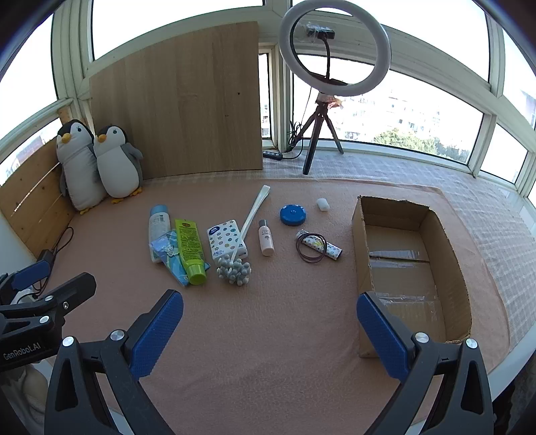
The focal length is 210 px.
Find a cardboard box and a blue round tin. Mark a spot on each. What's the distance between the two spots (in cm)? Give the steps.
Cardboard box: pixel (363, 255), depth: about 27.3 cm
Blue round tin: pixel (294, 214), depth: about 38.7 cm
Gap in the image plane: about 11.0 cm
Depth gap = 38.7 - 27.3 = 11.4 cm
Distance = sqrt(gap in the image plane^2 + depth gap^2) = sqrt(11.0^2 + 11.4^2) = 15.8 cm
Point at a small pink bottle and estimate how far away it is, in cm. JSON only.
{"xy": [266, 239], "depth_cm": 34.1}
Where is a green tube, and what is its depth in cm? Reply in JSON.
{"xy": [191, 251], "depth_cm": 32.7}
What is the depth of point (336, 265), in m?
0.321
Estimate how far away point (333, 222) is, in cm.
39.0
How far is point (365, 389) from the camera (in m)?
0.183
